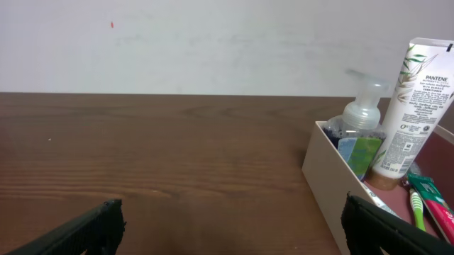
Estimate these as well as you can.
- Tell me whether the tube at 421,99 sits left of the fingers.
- No
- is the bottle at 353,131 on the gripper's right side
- Yes
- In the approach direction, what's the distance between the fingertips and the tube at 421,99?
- Around 19.2 cm
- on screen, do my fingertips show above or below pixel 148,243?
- Above
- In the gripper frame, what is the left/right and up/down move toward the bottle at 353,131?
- Right: 15.7 cm, down: 5.9 cm
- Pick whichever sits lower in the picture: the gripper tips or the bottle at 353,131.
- The gripper tips
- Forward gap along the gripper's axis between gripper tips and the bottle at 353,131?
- Around 18.7 cm
